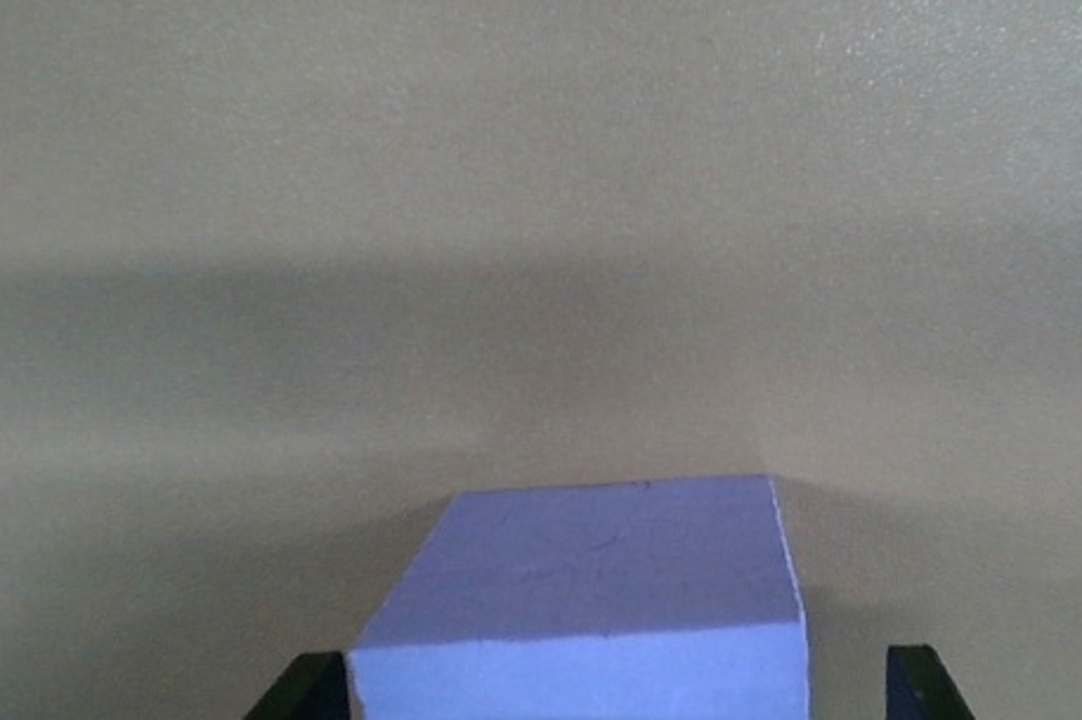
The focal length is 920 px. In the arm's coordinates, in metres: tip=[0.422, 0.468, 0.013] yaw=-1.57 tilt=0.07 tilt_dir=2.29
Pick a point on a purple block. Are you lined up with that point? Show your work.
Purple block: at (591, 671)
Where the gripper would land: (618, 664)
Error right in the picture ≈ 0.002 m
Error up in the picture ≈ 0.025 m
Picture right, in the arm's axes = (cos(yaw), sin(yaw)) = (cos(-1.57), sin(-1.57)) = (0.001, -1.000)
Picture up, in the arm's axes = (-sin(yaw), cos(yaw)) = (1.000, 0.001)
Move = error right × picture right + error up × picture up = 0.002 × (0.001, -1.000) + 0.025 × (1.000, 0.001) = (0.025, -0.002) m
Target = tip + move = (0.422, 0.468) + (0.025, -0.002) = (0.447, 0.466) m
Distance to move = √(0.025² + (-0.002)²) = 0.025 m
Lined up (within 0.02 m)? 0.025 ≥ 0.02, so no
